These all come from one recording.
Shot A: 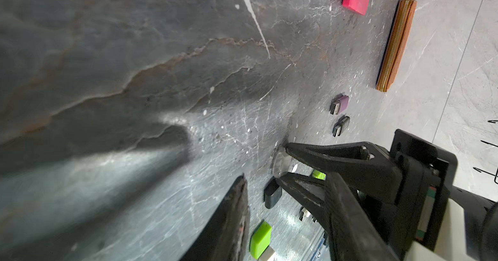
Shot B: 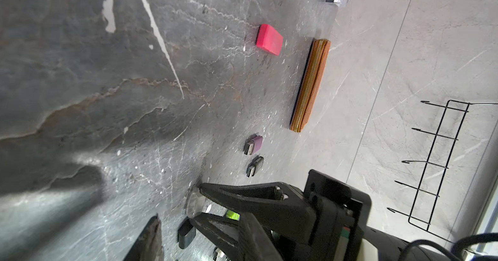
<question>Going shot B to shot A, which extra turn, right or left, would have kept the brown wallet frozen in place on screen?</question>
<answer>right</answer>
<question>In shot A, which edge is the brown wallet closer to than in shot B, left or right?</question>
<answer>right</answer>
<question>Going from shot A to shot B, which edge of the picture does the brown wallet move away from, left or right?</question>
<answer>right</answer>
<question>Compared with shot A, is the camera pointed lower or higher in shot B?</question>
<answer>higher</answer>
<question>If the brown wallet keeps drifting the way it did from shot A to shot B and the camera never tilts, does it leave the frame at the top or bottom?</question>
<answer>bottom</answer>
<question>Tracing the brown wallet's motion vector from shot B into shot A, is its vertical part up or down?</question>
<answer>up</answer>
